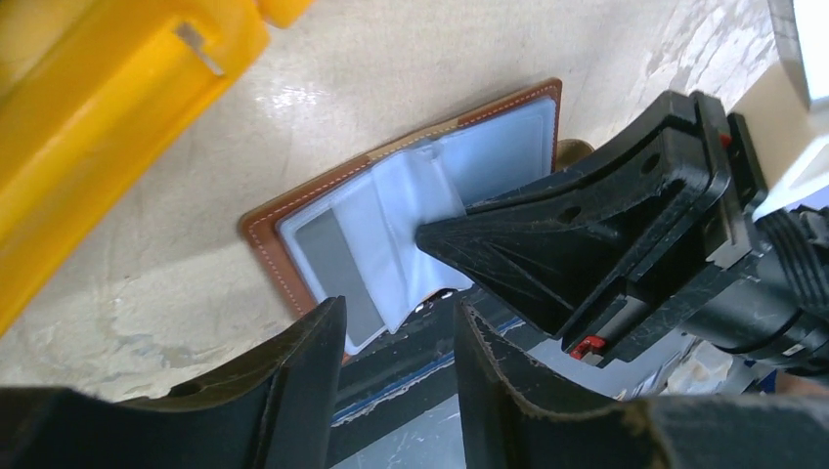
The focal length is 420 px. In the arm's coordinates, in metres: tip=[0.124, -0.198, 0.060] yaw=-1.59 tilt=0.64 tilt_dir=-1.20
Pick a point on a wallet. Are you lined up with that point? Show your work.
Wallet: pixel (329, 234)
Spot straight below the gripper: (338, 241)
Error right in the image: about -0.003 m
Error up in the image: about 0.004 m
Image right, in the arm's axes = (cos(yaw), sin(yaw)) = (cos(-1.59), sin(-1.59)) = (-0.019, -1.000)
Image up, in the arm's axes = (-sin(yaw), cos(yaw)) = (1.000, -0.019)
Move = error right * image right + error up * image up = -0.003 * (-0.019, -1.000) + 0.004 * (1.000, -0.019) = (0.004, 0.003) m
Target = tip + move = (0.124, -0.198) + (0.004, 0.003) = (0.128, -0.195) m
Length of the move = sqrt(0.004^2 + 0.003^2) = 0.005 m
Lined up (within 0.02 m)? 0.005 < 0.02, so yes
